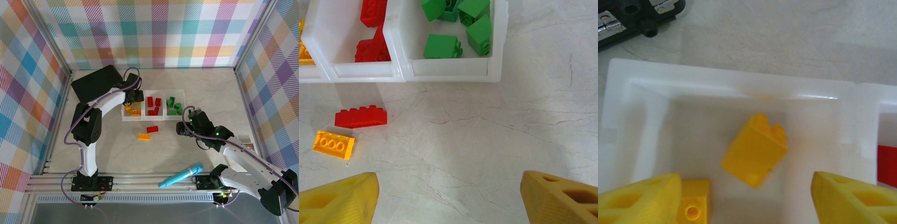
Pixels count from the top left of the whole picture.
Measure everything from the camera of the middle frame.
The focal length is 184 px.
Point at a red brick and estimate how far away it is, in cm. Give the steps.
Pixel: (361, 117)
Edge pixels: (334, 120), (387, 113)
Apparent size = sqrt((387 - 334)^2 + (120 - 113)^2) = 53 px
Actual size: about 7.2 cm
Depth = focal length * actual size / apparent size = 184 * 7.2 / 53 = 25.0 cm
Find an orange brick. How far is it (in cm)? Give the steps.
Pixel: (334, 145)
Edge pixels: (330, 155), (336, 134)
Apparent size = sqrt((336 - 330)^2 + (155 - 134)^2) = 22 px
Actual size: about 3.2 cm
Depth = focal length * actual size / apparent size = 184 * 3.2 / 22 = 26.8 cm
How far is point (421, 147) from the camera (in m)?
0.248
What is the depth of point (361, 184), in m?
0.077
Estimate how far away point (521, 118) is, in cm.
22.3
